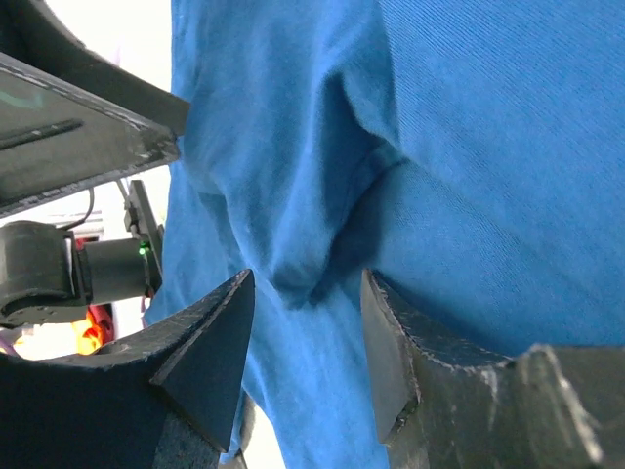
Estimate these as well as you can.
**How much distance separates the camera from the surface at column 547, row 117, in m? Roughly is fine.**
0.09 meters or so.

**Which is farther out, the surface at column 93, row 454 or the surface at column 141, row 65?**
the surface at column 141, row 65

**depth of the surface at column 235, row 69 relative to the surface at column 460, row 312, how much more
Use m. Roughly is fine.**
Roughly 0.08 meters farther from the camera.

**Check whether the surface at column 141, row 49 lies at a greater depth than the surface at column 141, row 144.**
Yes

